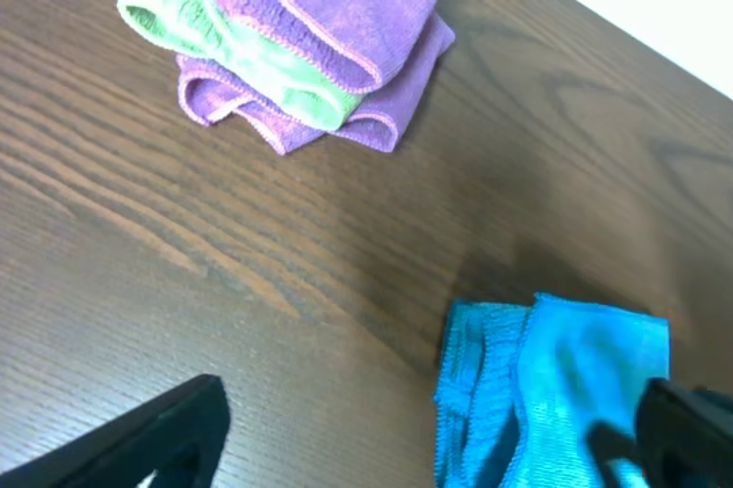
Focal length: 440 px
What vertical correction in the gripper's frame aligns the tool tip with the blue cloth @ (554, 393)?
Move the gripper 10.5 cm down.
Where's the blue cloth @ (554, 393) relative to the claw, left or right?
Easy: right.
